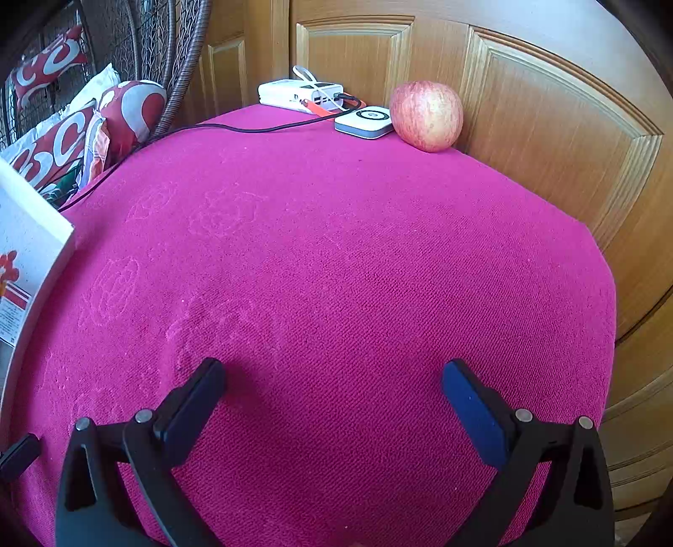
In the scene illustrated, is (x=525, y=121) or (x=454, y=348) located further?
(x=525, y=121)

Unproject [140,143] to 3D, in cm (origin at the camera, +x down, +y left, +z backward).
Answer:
(-22.3, 30.5, -27.9)

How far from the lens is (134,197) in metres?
0.202

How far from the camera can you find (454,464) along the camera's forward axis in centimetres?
8.4

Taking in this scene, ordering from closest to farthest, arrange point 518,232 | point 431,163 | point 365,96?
point 518,232, point 431,163, point 365,96

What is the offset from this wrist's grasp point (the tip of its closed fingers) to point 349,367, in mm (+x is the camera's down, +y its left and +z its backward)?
(1, -6, 15)

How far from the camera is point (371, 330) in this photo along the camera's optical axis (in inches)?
4.91

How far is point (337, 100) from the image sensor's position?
1.046 ft

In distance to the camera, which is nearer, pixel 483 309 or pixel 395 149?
pixel 483 309

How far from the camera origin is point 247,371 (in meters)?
0.111

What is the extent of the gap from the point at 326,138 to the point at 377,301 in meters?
0.213

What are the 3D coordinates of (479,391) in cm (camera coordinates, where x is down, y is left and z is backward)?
(4.0, -5.4, -7.9)

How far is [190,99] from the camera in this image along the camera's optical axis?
0.637 meters

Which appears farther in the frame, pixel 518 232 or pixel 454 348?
pixel 518 232

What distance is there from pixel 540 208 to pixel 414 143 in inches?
5.91

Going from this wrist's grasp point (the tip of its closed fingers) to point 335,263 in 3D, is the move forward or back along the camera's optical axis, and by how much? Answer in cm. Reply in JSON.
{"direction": "forward", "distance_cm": 2.0}

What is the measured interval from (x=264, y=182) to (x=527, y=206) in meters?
0.248

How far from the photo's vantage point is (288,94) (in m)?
0.317

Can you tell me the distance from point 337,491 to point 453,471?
0.166ft

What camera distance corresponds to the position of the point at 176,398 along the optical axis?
0.239 ft

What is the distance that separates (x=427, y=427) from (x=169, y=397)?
0.105 meters

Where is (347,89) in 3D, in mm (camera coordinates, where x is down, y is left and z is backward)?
(-306, -22, -323)

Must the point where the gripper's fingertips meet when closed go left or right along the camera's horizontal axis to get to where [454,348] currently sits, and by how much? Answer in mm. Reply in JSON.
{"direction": "right", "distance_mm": 60}

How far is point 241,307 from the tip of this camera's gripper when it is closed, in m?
0.056

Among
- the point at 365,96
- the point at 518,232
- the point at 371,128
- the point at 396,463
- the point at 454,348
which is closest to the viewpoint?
the point at 396,463

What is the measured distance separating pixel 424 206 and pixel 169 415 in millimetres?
198

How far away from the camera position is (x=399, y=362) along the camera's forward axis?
115 mm
